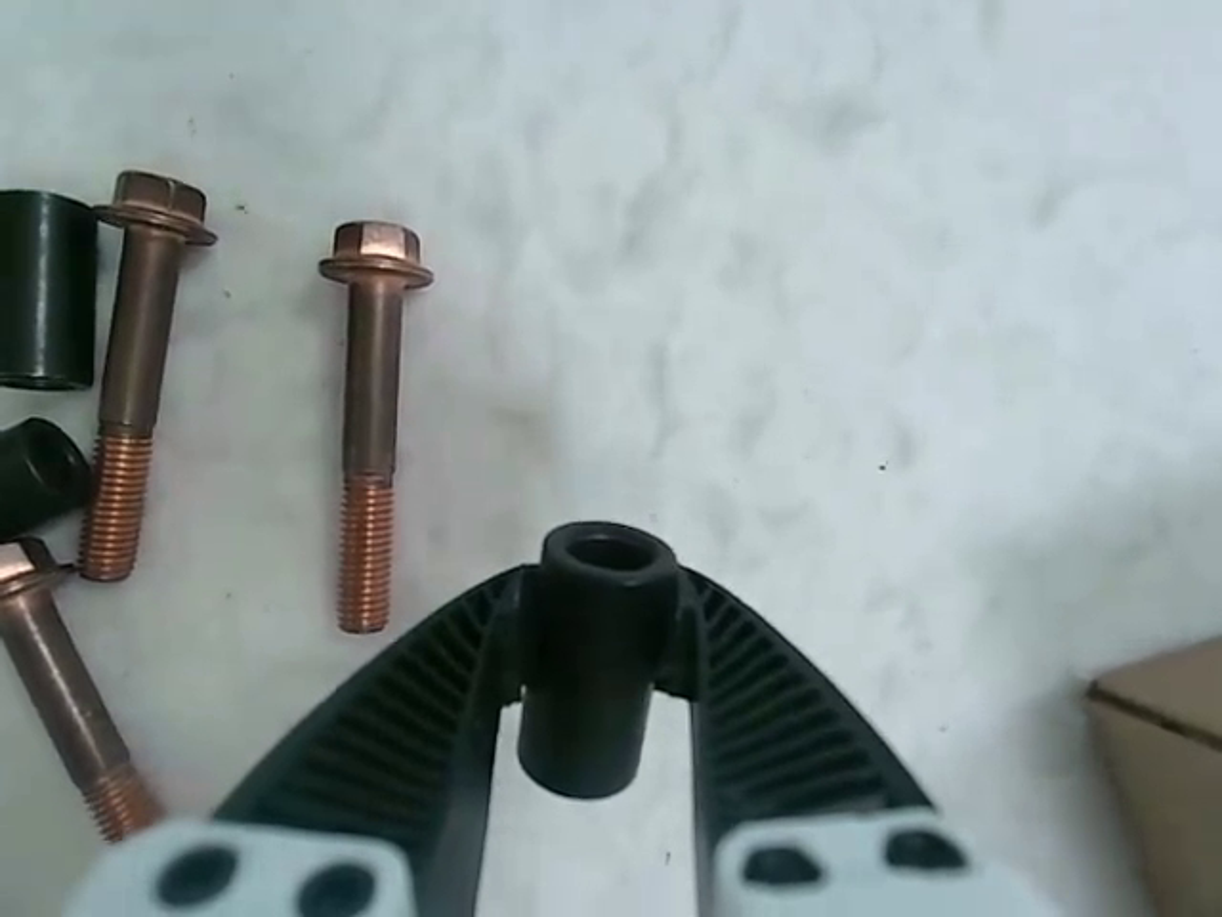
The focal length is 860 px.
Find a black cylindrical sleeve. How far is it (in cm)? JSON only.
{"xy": [594, 715], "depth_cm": 12.1}
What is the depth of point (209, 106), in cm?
16.6
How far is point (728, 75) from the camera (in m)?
0.166
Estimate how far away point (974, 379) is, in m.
0.164
